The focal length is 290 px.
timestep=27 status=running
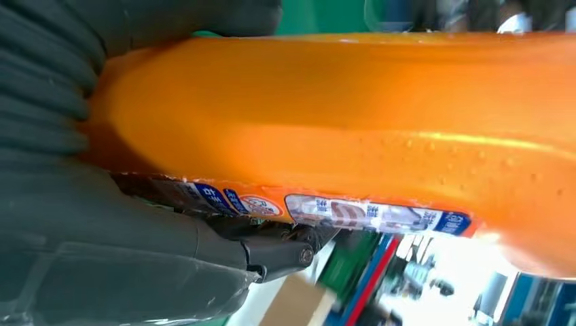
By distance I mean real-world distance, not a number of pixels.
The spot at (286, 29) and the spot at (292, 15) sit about 21 mm from each other.
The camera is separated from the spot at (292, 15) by 430 mm.
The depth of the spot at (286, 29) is 435 mm.
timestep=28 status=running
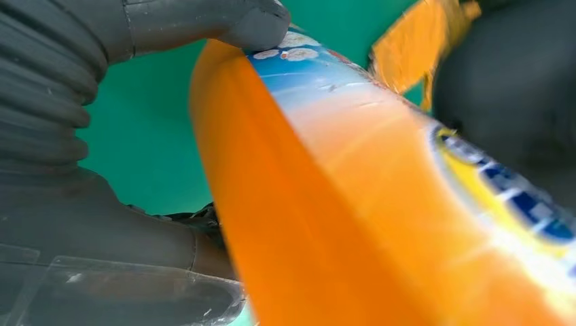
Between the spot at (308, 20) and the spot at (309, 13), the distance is 6 mm.
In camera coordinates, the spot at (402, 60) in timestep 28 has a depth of 391 mm.
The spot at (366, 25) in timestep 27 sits 628 mm from the camera.
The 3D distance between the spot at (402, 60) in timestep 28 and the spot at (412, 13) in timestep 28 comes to 57 mm.
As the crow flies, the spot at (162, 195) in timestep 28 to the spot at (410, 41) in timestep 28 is 360 mm.
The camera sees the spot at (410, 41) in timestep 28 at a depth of 382 mm.
